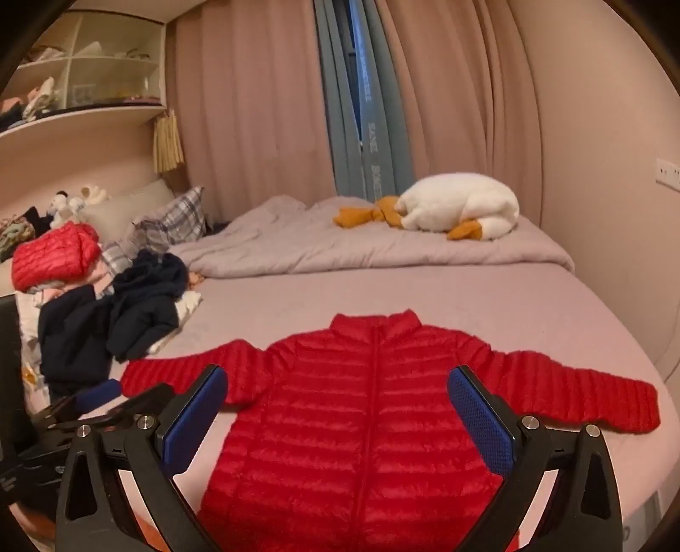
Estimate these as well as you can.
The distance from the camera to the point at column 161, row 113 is forty-six inches.
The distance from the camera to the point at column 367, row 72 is forty-two inches.
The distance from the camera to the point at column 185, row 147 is fifty-four inches.
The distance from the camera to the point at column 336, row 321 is twenty-two inches.
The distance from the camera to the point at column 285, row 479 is eleven inches.
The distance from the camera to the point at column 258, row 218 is fifty-four inches.
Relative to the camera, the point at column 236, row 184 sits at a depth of sixty inches.
